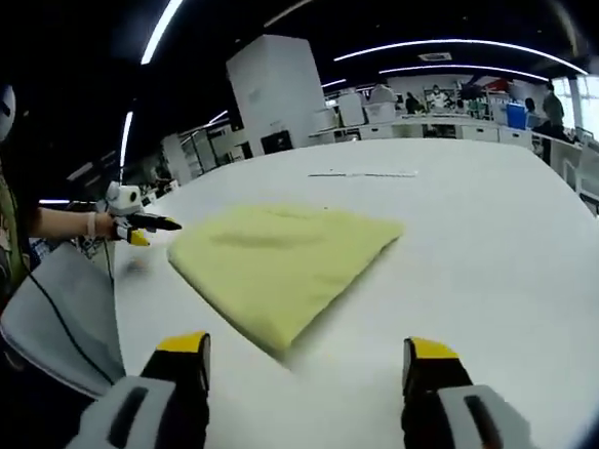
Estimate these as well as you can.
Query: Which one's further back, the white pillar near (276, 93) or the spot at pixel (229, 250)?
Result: white pillar near (276, 93)
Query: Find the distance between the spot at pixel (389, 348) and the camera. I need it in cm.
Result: 12.5
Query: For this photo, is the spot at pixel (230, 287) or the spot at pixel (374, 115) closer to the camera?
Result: spot at pixel (230, 287)
